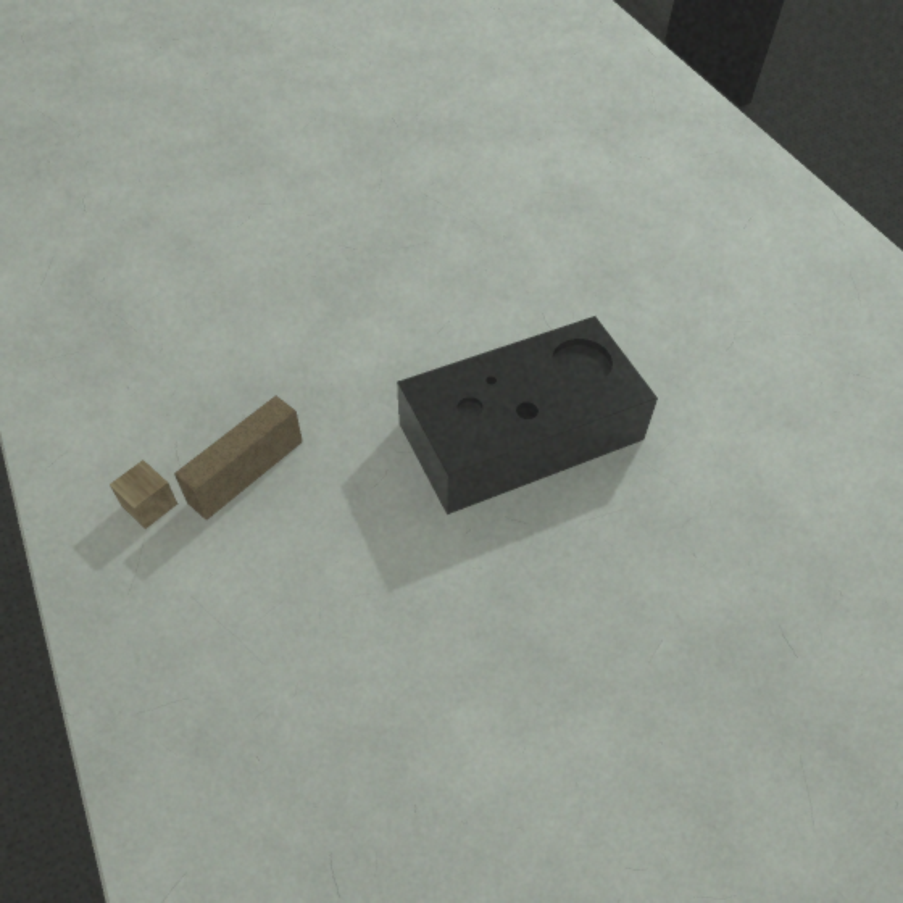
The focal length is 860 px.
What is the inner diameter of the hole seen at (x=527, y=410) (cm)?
1.2

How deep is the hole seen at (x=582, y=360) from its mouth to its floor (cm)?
0.6

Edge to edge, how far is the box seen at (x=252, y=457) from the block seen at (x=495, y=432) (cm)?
5.9

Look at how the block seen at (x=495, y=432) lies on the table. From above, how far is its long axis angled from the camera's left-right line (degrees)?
24

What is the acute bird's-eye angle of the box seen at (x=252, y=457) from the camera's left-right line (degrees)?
49

